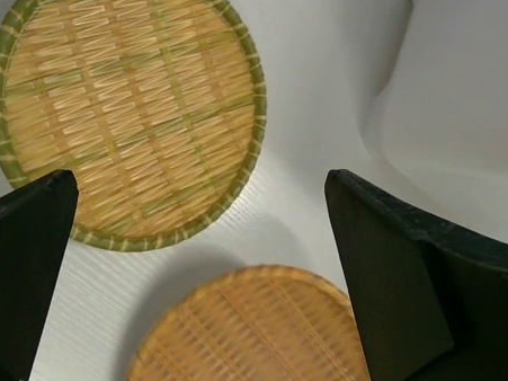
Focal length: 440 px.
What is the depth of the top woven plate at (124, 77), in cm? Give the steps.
Actual span ≈ 17.3 cm
Edges: (15, 1), (237, 193)
Span in pixels = √((237 − 15)² + (193 − 1)²) = 294 px
Depth = focal length × actual span / span in pixels = 440 × 17.3 / 294 = 25.9 cm
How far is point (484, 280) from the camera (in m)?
0.061
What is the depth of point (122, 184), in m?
0.261
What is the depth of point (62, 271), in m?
0.251
